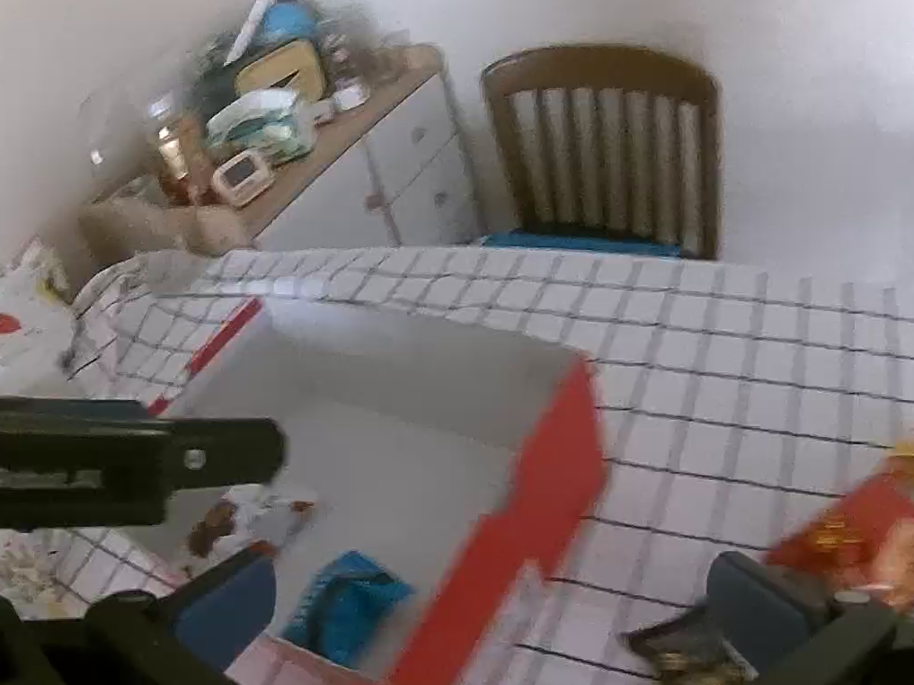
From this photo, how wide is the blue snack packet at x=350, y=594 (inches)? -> 1.8in
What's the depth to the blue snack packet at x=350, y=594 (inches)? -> 14.1in
